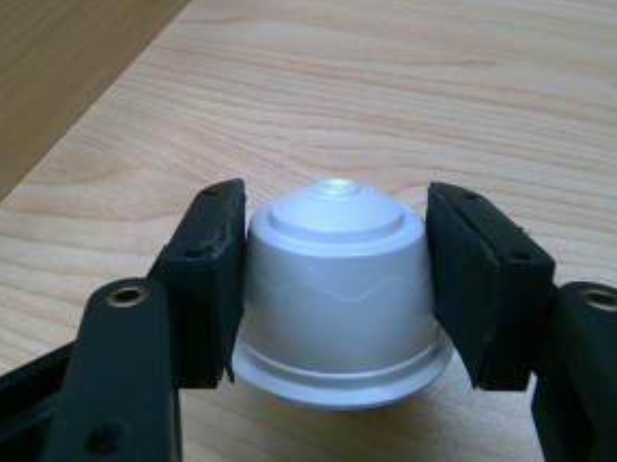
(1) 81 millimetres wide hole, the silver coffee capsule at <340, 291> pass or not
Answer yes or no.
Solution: yes
